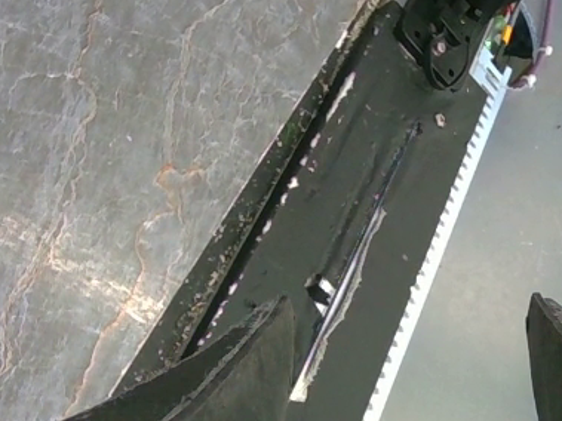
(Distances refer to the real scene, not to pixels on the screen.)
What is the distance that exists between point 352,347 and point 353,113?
152 millimetres

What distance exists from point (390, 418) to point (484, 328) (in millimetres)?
110

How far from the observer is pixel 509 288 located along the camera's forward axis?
1.580 ft

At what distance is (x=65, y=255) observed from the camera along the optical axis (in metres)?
0.32

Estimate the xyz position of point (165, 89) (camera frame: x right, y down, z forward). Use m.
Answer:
(-0.058, -0.063, 0.358)

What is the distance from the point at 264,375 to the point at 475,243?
38.0cm

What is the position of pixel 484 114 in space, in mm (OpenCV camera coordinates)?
(163, -77, 498)

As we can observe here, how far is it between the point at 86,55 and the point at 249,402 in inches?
10.61

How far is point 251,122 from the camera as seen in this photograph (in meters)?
0.38

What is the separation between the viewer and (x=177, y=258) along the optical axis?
345mm

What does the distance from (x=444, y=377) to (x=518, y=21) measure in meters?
0.33

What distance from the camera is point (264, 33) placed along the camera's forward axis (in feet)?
1.31

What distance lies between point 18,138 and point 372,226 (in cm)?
20.3

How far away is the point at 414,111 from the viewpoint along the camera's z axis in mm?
455

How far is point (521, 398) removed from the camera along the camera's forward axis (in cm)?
46.8

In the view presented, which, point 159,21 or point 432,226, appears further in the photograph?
point 432,226

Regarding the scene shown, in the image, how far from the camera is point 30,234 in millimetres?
311

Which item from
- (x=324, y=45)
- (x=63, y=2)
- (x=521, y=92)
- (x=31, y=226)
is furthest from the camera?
(x=521, y=92)

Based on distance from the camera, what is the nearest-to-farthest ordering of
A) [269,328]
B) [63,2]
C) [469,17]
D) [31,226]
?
[269,328] < [31,226] < [63,2] < [469,17]

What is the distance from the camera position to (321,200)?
1.309ft

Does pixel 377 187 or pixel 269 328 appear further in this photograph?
pixel 377 187

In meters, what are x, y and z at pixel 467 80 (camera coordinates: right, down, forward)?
(0.147, -0.103, 0.494)

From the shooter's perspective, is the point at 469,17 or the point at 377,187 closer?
the point at 377,187
